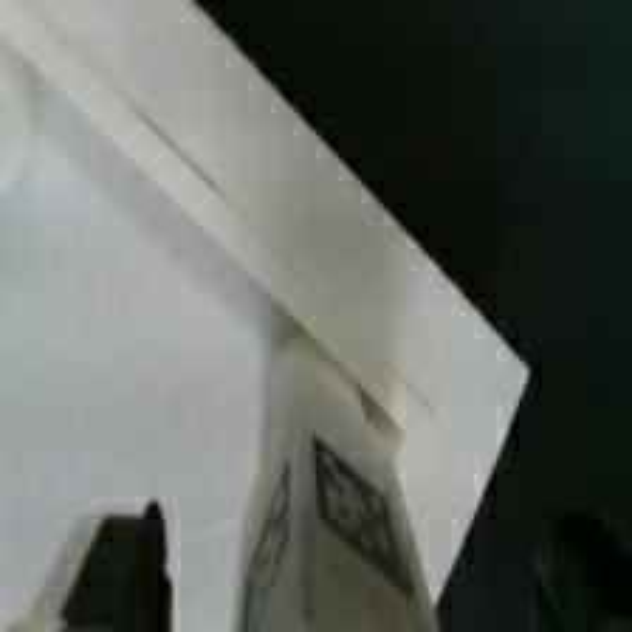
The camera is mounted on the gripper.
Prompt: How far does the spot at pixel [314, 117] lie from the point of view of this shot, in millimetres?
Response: 142 mm

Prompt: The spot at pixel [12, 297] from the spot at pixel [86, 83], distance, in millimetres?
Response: 57 mm

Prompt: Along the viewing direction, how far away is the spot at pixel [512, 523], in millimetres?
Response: 169 mm

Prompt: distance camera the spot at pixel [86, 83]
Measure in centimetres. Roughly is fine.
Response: 11 cm

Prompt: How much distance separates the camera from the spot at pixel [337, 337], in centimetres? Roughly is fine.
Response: 12 cm

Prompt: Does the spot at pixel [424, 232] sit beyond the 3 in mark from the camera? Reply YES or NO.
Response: YES

